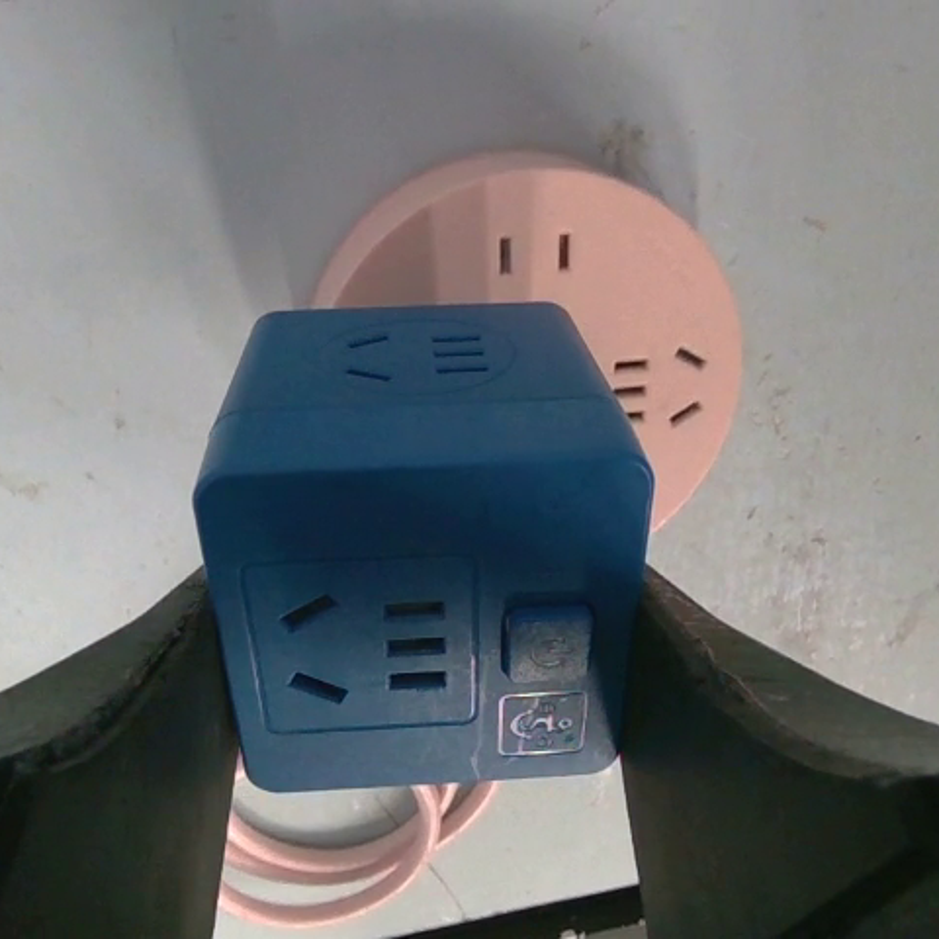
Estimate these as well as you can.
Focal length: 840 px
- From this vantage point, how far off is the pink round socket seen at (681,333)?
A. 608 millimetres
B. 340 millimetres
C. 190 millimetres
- C
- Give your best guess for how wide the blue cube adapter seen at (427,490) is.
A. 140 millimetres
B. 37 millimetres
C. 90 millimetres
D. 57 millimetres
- D
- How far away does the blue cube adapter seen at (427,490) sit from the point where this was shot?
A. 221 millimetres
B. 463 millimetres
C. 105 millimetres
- C
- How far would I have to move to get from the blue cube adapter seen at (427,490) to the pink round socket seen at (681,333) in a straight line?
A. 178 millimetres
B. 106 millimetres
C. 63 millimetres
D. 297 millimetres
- B
